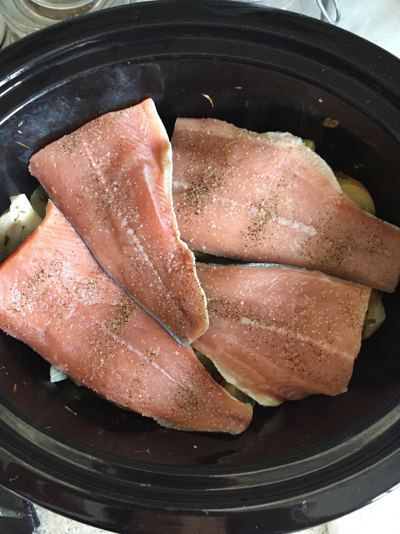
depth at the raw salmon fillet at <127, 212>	0.328 metres.
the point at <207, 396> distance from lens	0.331 metres.
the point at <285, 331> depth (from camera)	0.329 metres.
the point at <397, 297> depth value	0.335 metres.
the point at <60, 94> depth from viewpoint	0.321 metres.
